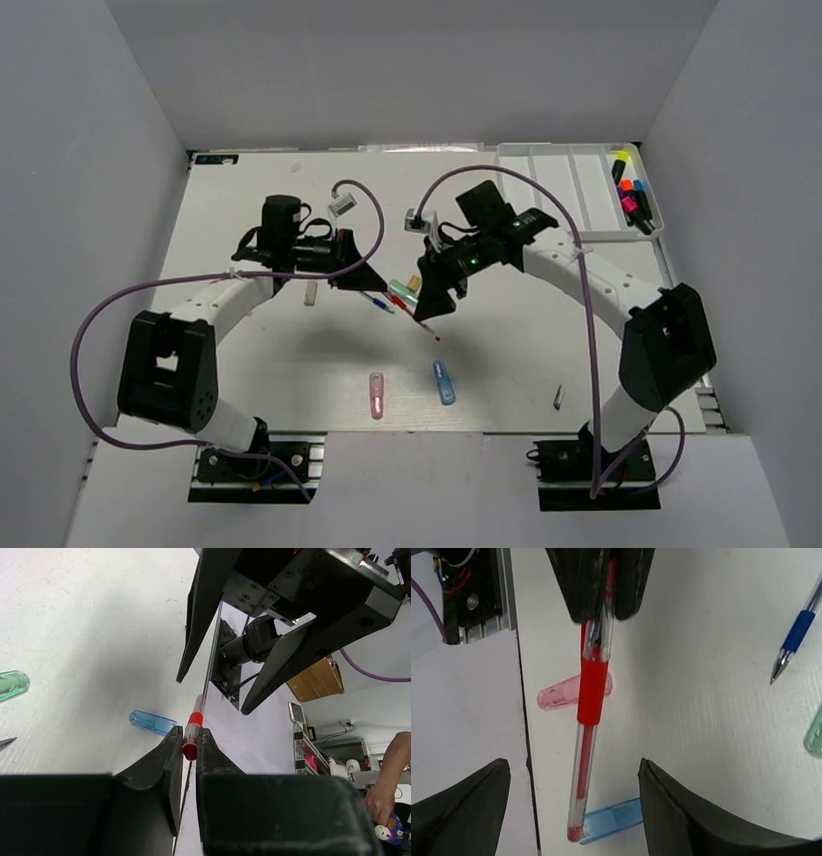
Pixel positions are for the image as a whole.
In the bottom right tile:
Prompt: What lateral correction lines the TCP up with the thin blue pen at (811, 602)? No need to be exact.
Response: right: 164 mm

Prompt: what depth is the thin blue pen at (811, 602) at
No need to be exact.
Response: 241 mm

